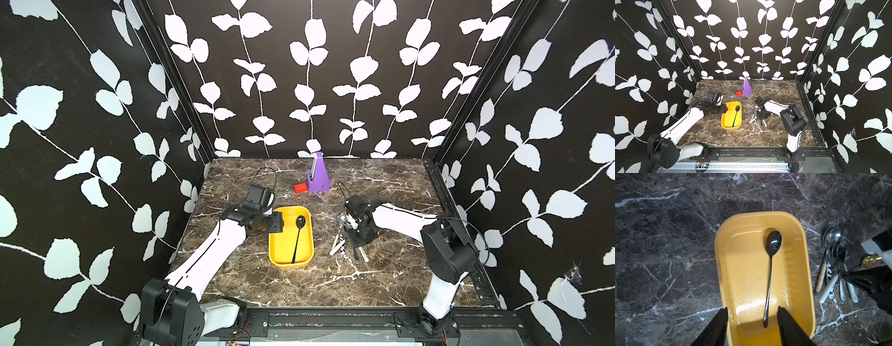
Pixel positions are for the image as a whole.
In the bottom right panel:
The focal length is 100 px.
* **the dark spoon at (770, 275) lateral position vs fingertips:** 4 centimetres right.
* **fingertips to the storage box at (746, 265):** 13 centimetres.
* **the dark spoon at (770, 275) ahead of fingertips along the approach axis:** 12 centimetres.
